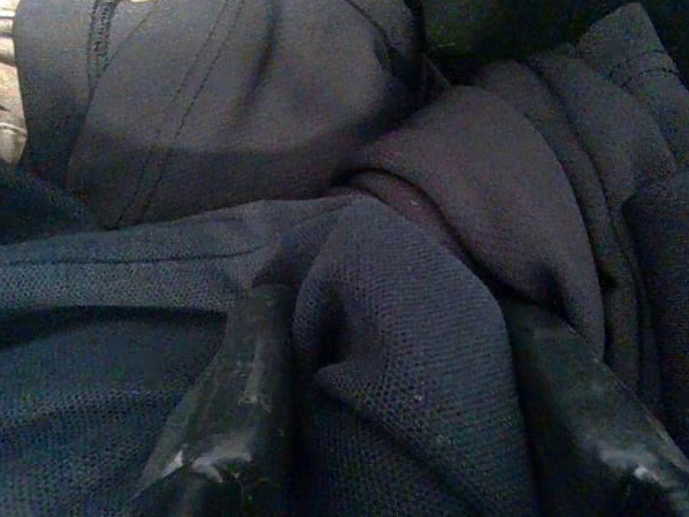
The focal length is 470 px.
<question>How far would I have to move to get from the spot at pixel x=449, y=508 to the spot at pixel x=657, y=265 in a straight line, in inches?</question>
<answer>They're about 2.4 in apart.</answer>
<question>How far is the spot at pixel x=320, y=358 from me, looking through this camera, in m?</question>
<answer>0.075 m.</answer>
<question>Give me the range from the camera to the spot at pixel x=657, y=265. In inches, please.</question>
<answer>Depth: 3.4 in.</answer>
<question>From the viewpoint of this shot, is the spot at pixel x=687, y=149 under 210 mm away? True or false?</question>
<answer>True</answer>
